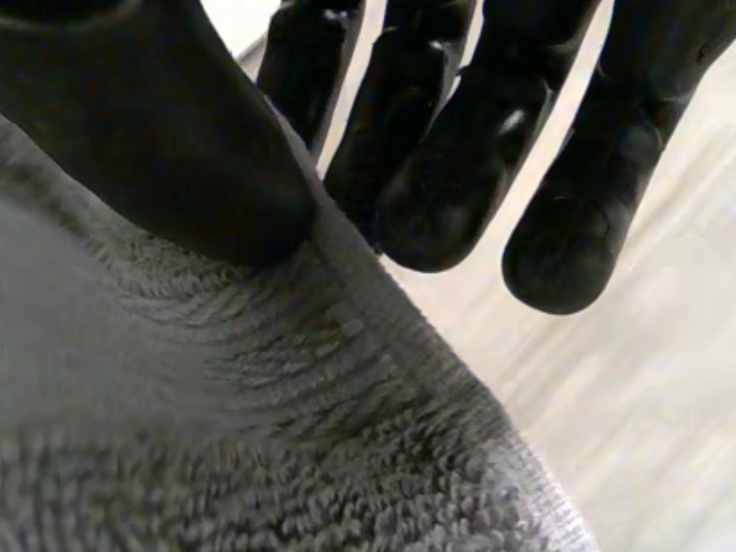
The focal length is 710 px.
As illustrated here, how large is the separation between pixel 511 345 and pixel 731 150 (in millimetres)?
290

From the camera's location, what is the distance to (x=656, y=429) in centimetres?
58.5

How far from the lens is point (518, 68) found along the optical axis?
12.8cm

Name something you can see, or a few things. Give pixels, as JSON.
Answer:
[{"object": "towel", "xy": [224, 504]}]

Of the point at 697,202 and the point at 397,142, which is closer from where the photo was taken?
the point at 397,142

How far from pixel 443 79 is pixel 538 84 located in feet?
0.074

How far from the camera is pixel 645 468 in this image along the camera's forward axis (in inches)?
22.45

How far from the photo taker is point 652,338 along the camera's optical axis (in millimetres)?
627

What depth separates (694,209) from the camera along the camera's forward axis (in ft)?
2.221

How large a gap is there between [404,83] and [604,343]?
543mm

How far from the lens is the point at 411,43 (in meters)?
0.143

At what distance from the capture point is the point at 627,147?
12.1 cm

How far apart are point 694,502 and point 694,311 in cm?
17.0

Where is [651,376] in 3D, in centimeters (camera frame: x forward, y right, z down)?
(61.0, 24.3, 8.7)

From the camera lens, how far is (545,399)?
62.2 cm

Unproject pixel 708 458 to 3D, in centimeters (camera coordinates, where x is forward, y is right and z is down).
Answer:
(56.4, 27.2, 14.6)
